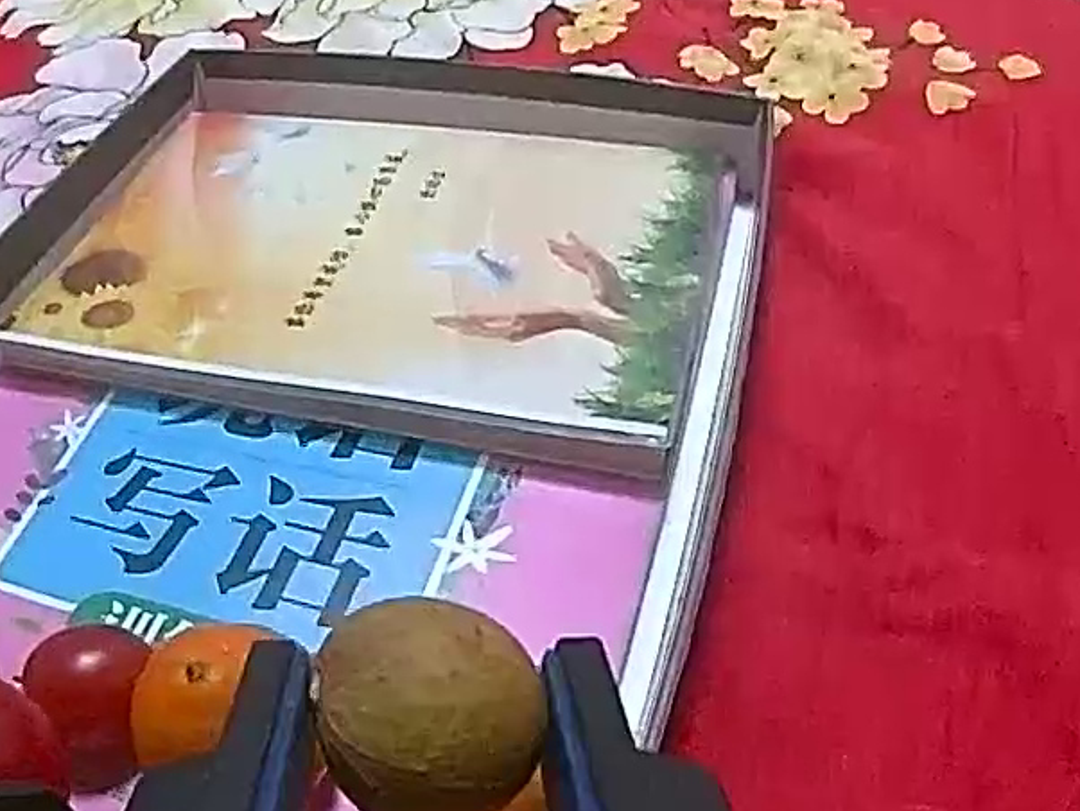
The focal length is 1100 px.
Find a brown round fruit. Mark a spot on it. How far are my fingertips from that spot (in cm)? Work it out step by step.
Where the fingertips would meet: at (442, 692), depth ≈ 12.9 cm
Brown round fruit: at (429, 700), depth ≈ 10.6 cm
Forward = object depth − fingertip depth = 10.6 − 12.9 = -2.3 cm
Right of the fingertips ≈ -0.1 cm
Down from the fingertips ≈ -0.6 cm
Distance = √(forward² + right² + down²) = √((-2.3)² + (-0.1)² + (-0.6)²) = 2.4 cm
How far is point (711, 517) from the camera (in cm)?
22.8
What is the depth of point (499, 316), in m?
0.31
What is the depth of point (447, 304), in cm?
32.1
